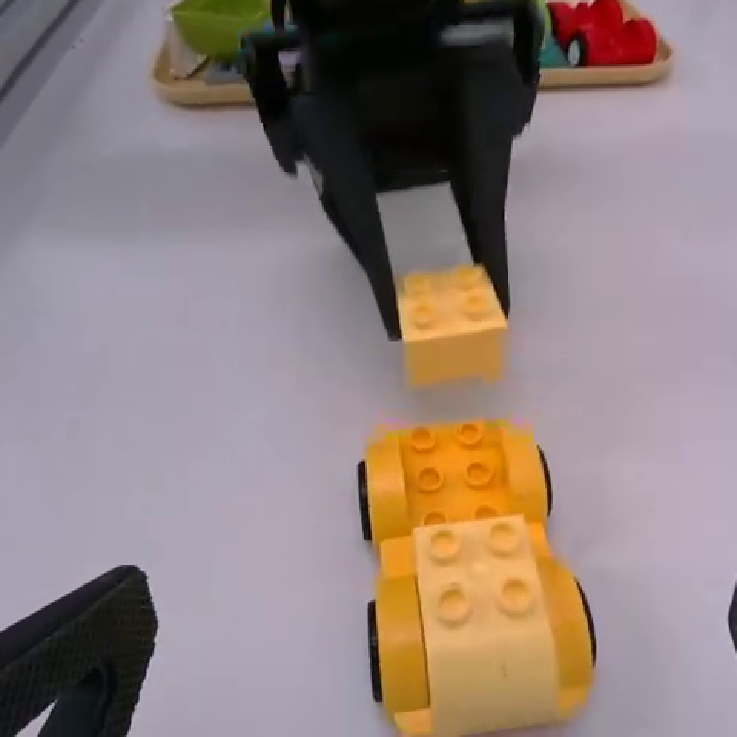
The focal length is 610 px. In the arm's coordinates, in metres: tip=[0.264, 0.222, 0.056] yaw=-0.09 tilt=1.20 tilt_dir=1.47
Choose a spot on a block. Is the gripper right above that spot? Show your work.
Block: at (453, 321)
Where the gripper would land: (435, 705)
Gap right in the picture ≈ 0.005 m
Gap up in the picture ≈ 0.099 m
Picture right, in the arm's axes = (cos(yaw), sin(yaw)) = (cos(-0.09), sin(-0.09)) = (0.996, -0.090)
Picture up, in the arm's axes = (-sin(yaw), cos(yaw)) = (0.090, 0.996)
Move = gap right * picture right + gap up * picture up = 0.005 * (0.996, -0.090) + 0.099 * (0.090, 0.996) = (0.014, 0.098) m
Target = tip + move = (0.264, 0.222) + (0.014, 0.098) = (0.278, 0.320) m
Length of the move = sqrt(0.014^2 + 0.098^2) = 0.099 m
Lined up (within 0.02 m)? 0.099 >= 0.02, so no
